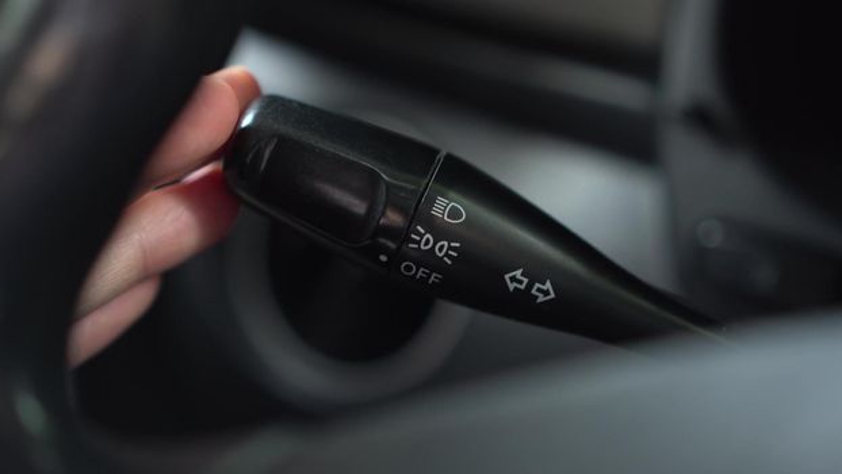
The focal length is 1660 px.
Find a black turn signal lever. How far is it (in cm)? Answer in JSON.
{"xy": [440, 226], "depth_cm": 32.8}
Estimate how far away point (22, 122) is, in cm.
27.2
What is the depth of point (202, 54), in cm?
28.3
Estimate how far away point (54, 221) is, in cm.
27.3
